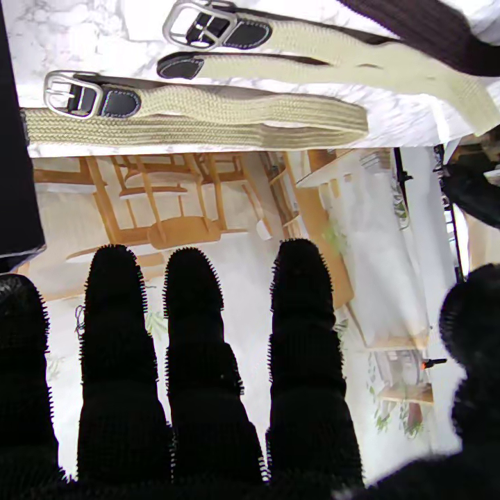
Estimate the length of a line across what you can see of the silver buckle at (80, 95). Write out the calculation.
Physical span ≈ 4.7 cm
Edges: (44, 93), (103, 97)
Span in pixels = √((103 - 44)² + (97 - 93)²) = 59 px
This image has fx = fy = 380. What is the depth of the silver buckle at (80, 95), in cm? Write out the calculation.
Distance = focal length × physical span / span in pixels = 380 × 4.7 / 59 = 30.3 cm
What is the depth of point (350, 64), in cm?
35.1
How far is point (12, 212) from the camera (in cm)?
14.4
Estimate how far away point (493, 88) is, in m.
0.529
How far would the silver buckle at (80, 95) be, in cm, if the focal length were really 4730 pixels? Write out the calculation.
Distance = focal length × physical span / span in pixels = 4730 × 4.7 / 59 = 376.8 cm
